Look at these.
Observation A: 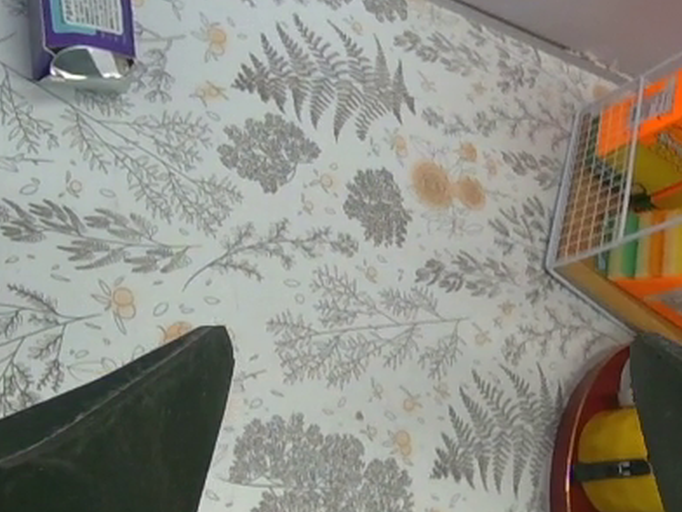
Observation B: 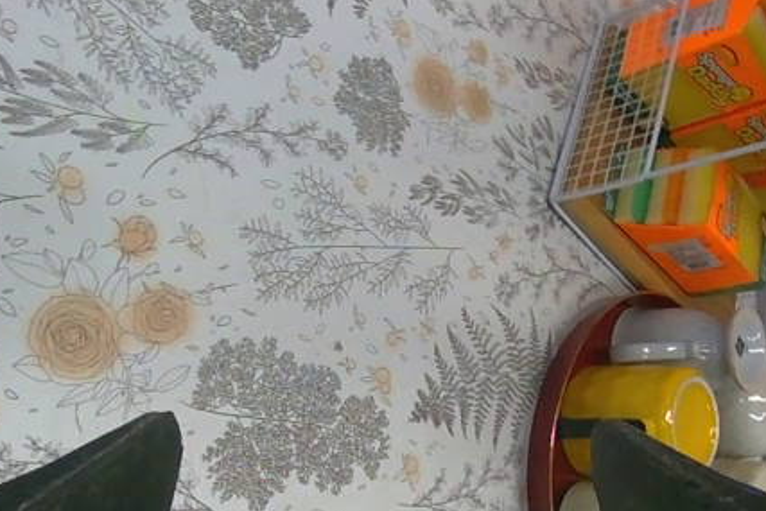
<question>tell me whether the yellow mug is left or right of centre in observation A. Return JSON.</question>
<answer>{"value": "right"}</answer>
